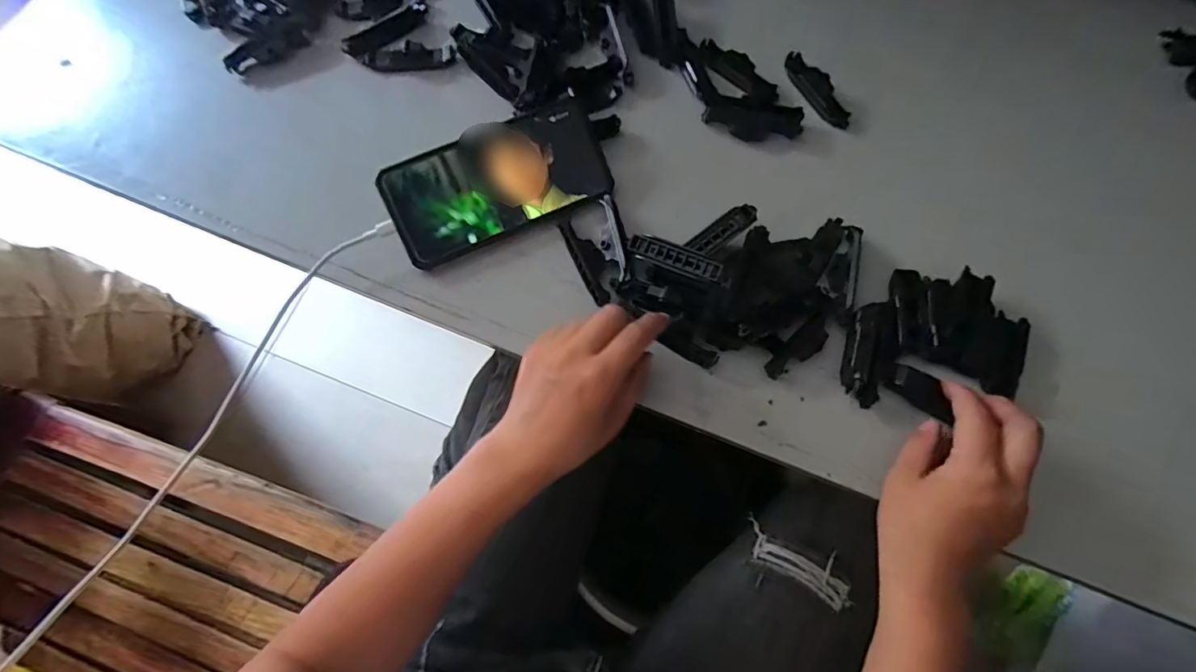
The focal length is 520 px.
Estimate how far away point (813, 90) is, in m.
0.439
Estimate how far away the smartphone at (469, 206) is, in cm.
39.8
